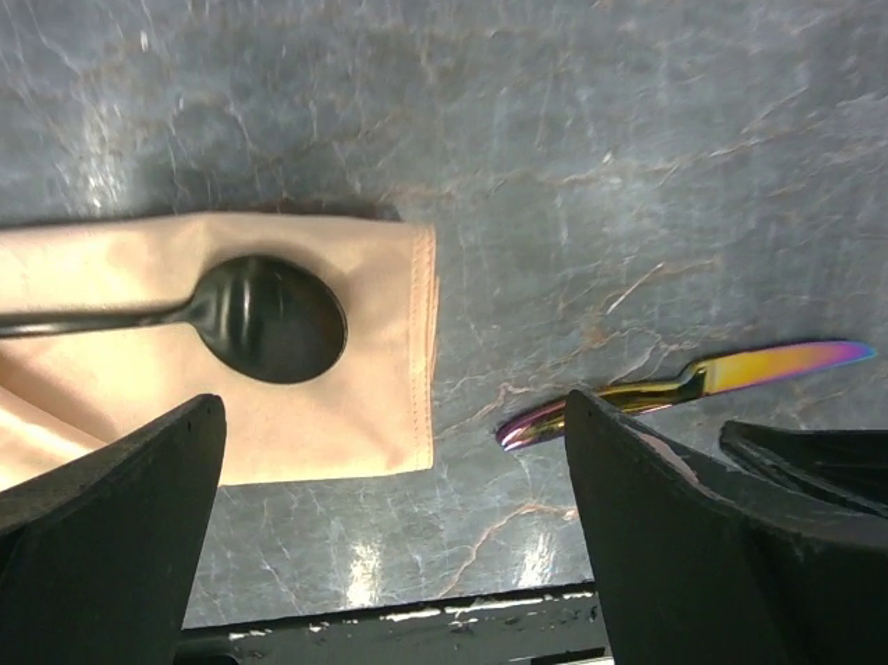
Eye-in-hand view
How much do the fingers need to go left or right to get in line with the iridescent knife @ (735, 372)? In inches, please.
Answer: Close to 6.6 in to the right.
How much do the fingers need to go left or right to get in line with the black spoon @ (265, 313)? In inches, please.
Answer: Close to 1.6 in to the left.
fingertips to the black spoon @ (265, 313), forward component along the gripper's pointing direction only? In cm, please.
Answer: 5.1 cm along the approach axis.
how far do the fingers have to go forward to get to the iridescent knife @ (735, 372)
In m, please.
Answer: Approx. 0.090 m.
